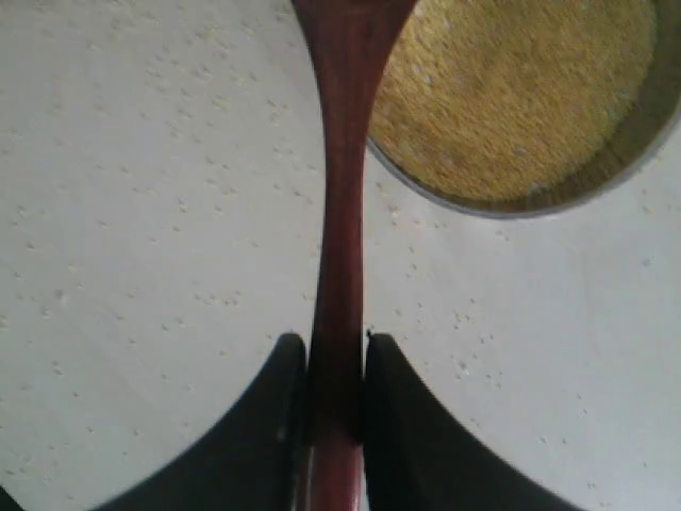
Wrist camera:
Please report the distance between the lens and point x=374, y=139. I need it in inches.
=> Point x=374, y=139 sits about 7.8 inches away.
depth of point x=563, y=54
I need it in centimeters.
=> Maybe 21.2 centimeters.
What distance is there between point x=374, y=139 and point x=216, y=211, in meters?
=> Just about 0.094 meters.
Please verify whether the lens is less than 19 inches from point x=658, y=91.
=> yes
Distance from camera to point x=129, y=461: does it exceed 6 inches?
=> yes
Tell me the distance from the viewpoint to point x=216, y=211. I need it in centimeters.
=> Roughly 25.3 centimeters.
